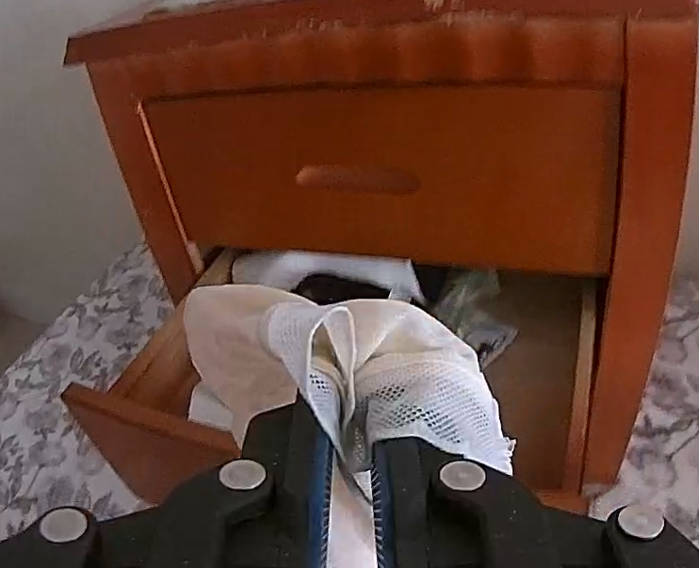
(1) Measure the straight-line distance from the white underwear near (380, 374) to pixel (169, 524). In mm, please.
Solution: ~54 mm.
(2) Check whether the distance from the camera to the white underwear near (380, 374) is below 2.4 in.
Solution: No.
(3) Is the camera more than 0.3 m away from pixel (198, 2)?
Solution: Yes.
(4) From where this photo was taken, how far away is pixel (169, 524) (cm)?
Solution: ~6.9 cm.
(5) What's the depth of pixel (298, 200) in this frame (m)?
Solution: ~0.467 m.
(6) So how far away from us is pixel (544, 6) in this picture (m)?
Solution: ~0.277 m.
